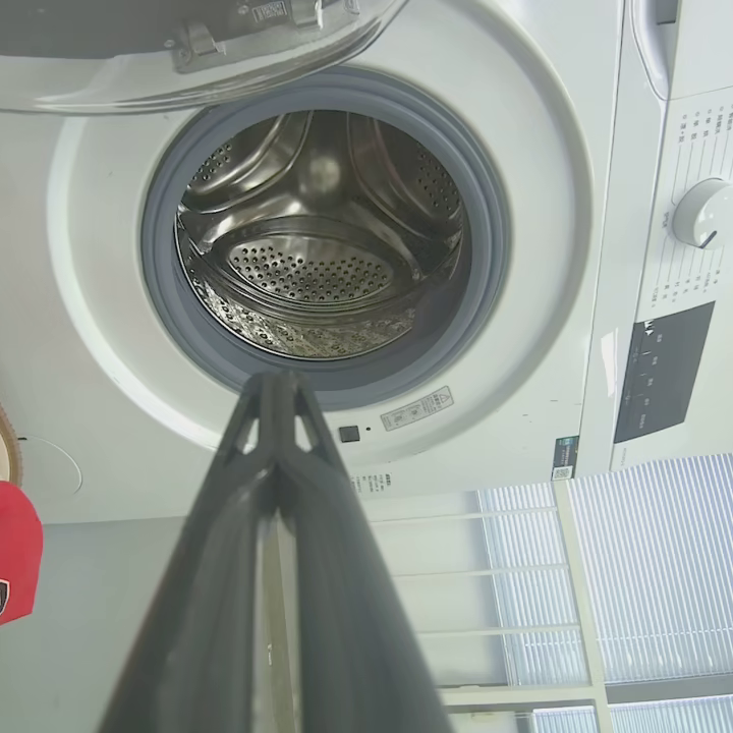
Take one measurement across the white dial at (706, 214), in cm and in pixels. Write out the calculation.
Physical size ≈ 5.7 cm
Endpoints: (699, 247), (715, 178)
Size in the image = sqrt((715 - 699)^2 + (247 - 178)^2) = 71 px
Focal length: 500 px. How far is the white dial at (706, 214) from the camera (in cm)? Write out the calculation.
Distance from the camera = focal length * physical size / size in the image = 500 * 5.7 / 71 = 40.1 cm
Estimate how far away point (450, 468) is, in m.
0.574
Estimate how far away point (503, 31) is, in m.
0.353
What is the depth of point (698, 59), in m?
0.354
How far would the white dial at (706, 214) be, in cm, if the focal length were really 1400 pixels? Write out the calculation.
Distance from the camera = focal length * physical size / size in the image = 1400 * 5.7 / 71 = 112.4 cm
